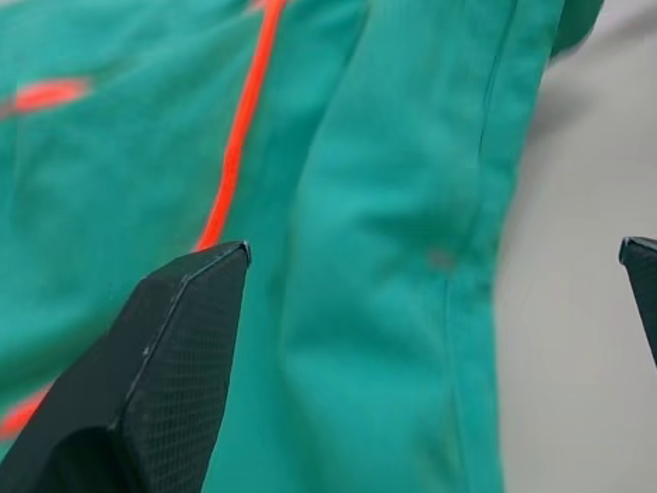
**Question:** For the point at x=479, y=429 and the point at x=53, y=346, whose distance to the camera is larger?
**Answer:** The point at x=53, y=346

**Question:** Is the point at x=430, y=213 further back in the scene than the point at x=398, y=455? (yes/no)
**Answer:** Yes

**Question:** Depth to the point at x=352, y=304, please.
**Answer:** 145 mm

